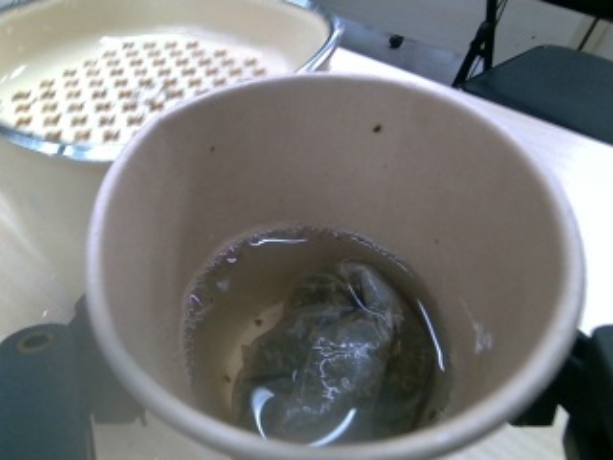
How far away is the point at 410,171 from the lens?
10.8cm

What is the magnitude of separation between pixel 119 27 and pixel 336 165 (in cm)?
16.4

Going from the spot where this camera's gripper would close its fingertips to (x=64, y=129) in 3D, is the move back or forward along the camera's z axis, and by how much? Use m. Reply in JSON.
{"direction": "forward", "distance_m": 0.041}

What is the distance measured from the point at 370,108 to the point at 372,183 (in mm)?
28

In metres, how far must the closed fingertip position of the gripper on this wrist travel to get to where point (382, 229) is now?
0.03

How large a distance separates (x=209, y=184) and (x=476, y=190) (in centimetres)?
6.3

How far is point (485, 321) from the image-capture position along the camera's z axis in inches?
3.68

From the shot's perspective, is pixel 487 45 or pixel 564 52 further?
pixel 564 52

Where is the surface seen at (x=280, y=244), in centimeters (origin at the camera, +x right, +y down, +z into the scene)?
(-0.9, 0.5, 14.5)

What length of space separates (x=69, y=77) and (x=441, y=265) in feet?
0.59

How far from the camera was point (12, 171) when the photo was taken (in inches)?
4.94

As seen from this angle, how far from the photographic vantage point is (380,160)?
0.11m

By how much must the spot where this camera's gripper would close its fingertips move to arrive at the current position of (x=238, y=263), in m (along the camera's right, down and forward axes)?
(-0.021, 0.005, 0.025)

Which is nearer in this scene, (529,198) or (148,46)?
(529,198)

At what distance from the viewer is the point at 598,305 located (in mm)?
250

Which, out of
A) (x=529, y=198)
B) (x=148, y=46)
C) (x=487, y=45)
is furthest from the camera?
(x=487, y=45)

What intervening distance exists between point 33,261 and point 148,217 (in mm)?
198

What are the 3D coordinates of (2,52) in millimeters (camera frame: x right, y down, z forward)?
(-132, -77, 168)

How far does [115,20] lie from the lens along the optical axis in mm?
207

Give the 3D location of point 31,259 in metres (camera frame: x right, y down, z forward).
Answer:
(-0.165, 0.018, 0.235)

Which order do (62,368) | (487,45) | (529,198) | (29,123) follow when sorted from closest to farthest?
(62,368) → (529,198) → (29,123) → (487,45)

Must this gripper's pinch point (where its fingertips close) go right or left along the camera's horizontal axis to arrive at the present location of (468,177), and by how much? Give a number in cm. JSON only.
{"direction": "right", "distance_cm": 3.7}

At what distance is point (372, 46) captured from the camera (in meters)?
2.07

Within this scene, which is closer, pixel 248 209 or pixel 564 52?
pixel 248 209

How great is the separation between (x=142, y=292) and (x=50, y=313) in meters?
0.17

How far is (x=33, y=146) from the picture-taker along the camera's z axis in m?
0.11

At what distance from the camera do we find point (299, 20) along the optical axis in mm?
190
